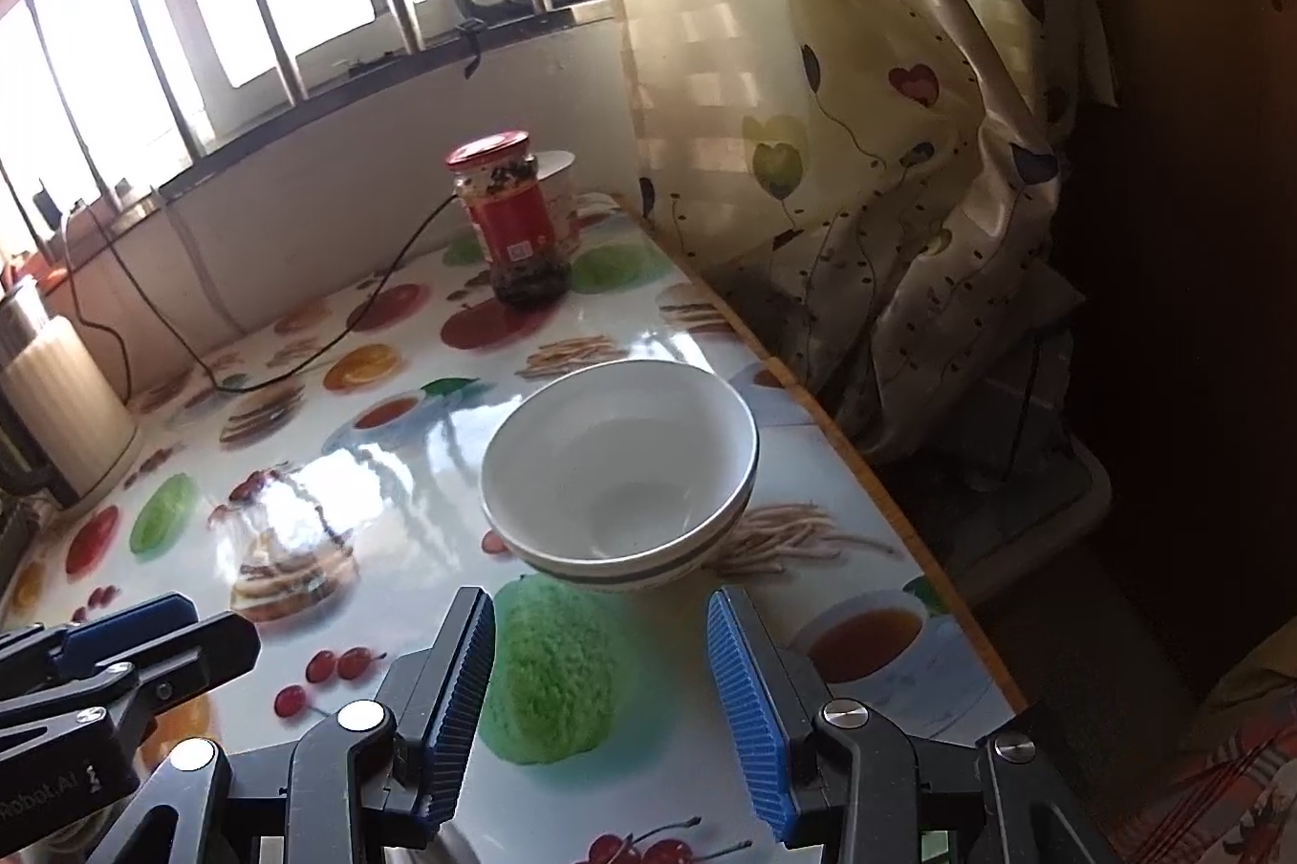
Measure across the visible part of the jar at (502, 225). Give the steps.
Actual size ≈ 5.6 cm
Endpoints: (477, 234), (548, 210)
Apparent size = √((548 - 477)² + (234 - 210)²) = 75 px
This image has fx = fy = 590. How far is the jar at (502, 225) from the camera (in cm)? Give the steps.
Distance = focal length · actual size / apparent size = 590 · 5.6 / 75 = 44.1 cm
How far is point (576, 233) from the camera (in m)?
0.52
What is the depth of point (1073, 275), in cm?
59.3
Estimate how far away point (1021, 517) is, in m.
0.54
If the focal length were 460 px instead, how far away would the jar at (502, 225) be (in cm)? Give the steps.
Distance = focal length · actual size / apparent size = 460 · 5.6 / 75 = 34.3 cm
